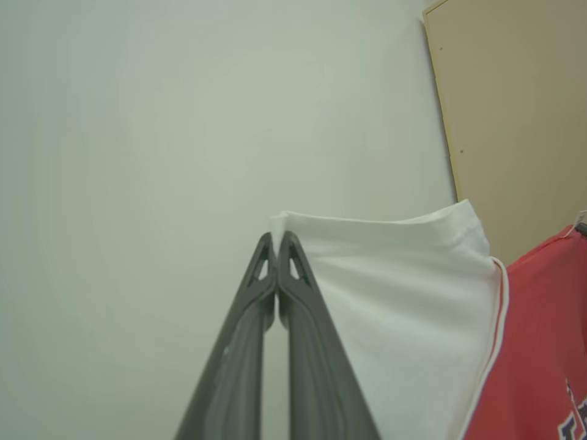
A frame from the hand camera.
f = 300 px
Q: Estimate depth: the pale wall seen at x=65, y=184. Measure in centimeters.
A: 43.0 cm.
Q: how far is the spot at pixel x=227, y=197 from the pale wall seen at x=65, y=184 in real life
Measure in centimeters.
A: 27.1 cm.
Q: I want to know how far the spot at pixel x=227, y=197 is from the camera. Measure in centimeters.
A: 58.7 cm.
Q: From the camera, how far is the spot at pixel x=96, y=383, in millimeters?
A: 436 mm.
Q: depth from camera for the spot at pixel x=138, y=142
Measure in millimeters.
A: 510 mm.
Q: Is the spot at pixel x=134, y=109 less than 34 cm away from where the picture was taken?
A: No.
